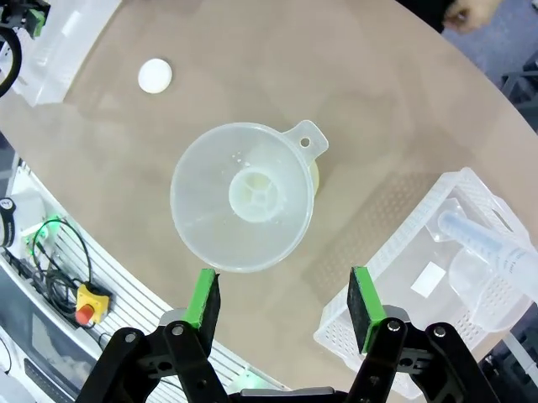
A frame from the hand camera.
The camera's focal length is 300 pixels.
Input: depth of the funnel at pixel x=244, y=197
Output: 251 millimeters
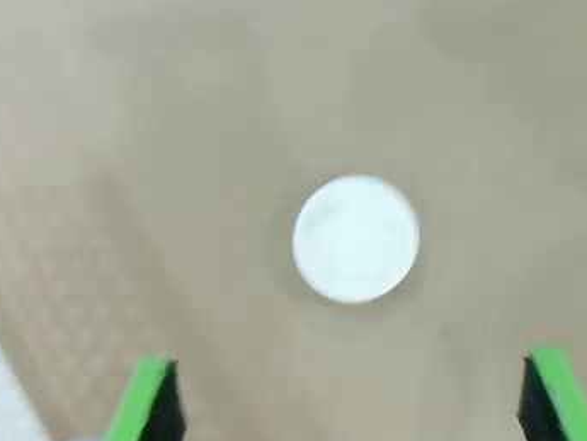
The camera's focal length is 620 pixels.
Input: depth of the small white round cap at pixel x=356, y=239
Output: 265 millimeters
